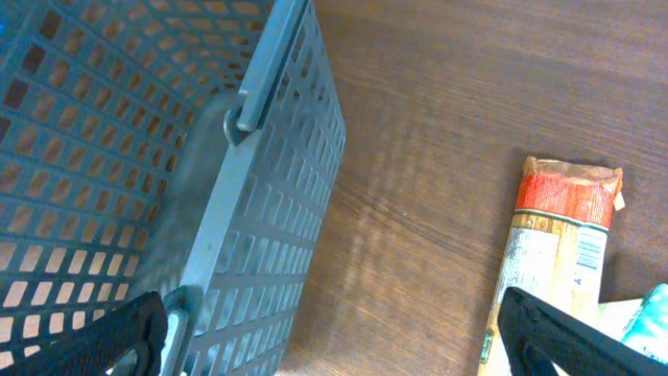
so where's the barcode relative to the camera? x, y, z please, in meters, axes x right, y forward, z up.
(0.252, 0.329, -0.049)

Find the green packet in the camera frame (x right, y forward, z up) and report its coordinates in meters.
(0.271, 0.294, -0.130)

